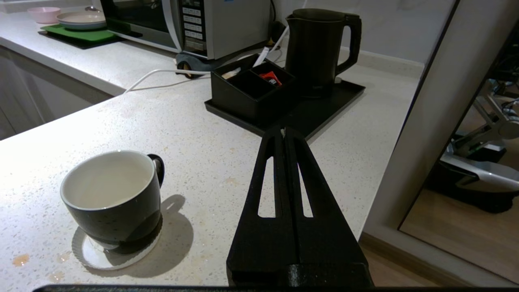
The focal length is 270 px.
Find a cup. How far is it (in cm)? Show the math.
Pixel: (110, 185)
Endpoints: (107, 250), (114, 151)
Apparent span = √((114 - 107)² + (250 - 151)²) = 99 px
Real span ≈ 11.2 cm
Depth = focal length × real span / apparent span = 270 × 11.2 / 99 = 30.5 cm
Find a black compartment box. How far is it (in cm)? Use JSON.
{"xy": [258, 100], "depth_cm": 49.8}
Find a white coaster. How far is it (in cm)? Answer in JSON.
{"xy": [91, 254], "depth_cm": 30.8}
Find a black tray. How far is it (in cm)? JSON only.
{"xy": [314, 110], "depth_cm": 59.5}
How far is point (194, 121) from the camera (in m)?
0.549
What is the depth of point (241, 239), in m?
0.075
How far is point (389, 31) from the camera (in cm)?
79.3
